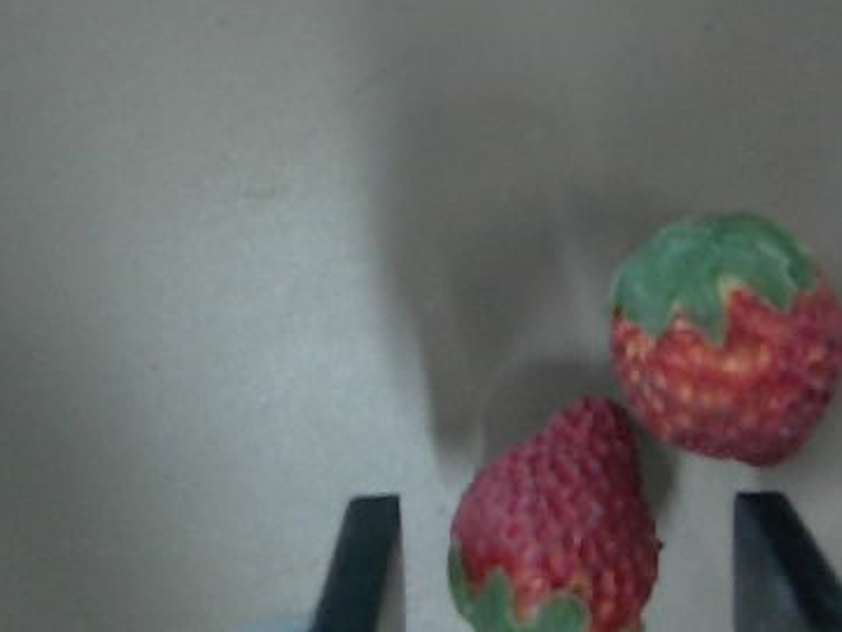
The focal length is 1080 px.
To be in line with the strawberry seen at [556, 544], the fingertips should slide 0.002 m left.
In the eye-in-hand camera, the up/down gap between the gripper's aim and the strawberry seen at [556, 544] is 0.009 m up.
